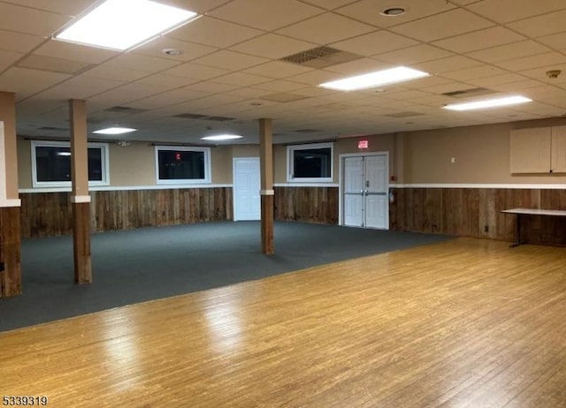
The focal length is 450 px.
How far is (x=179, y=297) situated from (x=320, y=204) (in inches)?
327

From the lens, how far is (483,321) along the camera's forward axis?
13.6 feet

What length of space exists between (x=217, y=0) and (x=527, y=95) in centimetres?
515

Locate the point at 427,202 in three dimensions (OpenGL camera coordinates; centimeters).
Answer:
(340, 3, -1058)

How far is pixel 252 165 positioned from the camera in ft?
46.1

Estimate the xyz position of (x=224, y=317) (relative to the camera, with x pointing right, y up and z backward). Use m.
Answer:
(-0.57, -1.09, -4.34)

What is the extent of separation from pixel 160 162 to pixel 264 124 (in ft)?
19.3

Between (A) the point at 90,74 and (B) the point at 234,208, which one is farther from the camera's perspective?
(B) the point at 234,208

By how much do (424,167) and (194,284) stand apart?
693 centimetres

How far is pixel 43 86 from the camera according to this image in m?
5.24

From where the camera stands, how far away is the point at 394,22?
10.6ft

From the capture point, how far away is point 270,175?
807 cm

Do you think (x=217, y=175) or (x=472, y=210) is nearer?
(x=472, y=210)

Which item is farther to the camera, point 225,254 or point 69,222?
point 69,222

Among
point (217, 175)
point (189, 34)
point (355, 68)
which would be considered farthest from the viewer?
point (217, 175)

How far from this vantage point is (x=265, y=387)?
2861 mm

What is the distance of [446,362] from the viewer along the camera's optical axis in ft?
10.5

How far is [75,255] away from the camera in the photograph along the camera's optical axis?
591 cm

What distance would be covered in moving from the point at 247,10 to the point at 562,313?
3968 millimetres

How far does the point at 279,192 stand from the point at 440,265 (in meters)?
7.85

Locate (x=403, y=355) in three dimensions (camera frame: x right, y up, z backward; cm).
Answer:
(90, -113, -335)

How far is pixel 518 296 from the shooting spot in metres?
4.96

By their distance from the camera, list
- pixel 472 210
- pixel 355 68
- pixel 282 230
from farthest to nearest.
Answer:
pixel 282 230 → pixel 472 210 → pixel 355 68
